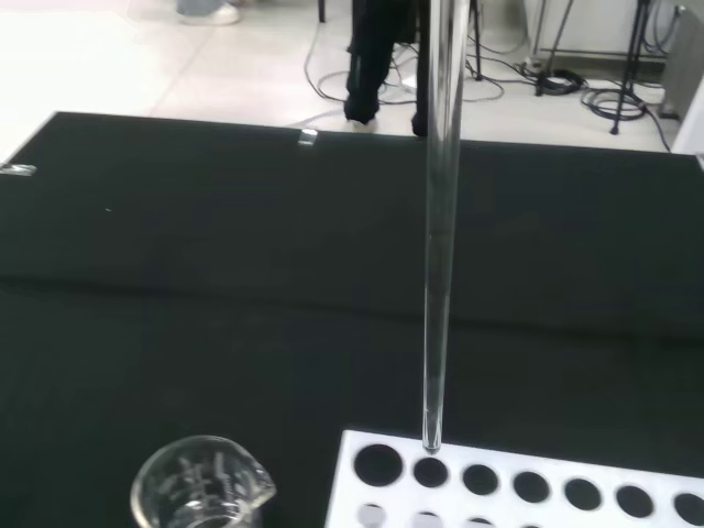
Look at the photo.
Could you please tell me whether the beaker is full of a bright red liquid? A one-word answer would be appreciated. No
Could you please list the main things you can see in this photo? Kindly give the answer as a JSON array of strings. ["glass beaker", "clear glass tube", "white rack with round holes", "black table covering", "cables", "stand legs", "person's legs", "light-coloured floor"]
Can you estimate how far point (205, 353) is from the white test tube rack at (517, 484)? ~298 mm
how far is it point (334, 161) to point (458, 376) Best guess: 373 mm.
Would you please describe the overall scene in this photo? A clear glass tube is upright above a white rack with round holes, on a table with a black covering. A clear glass beaker with a spout stands to the left of the rack. Beyond the table, there is a pale floor with dark cables, thin stand legs and the legs of someone in dark trousers.
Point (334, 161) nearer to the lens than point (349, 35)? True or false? true
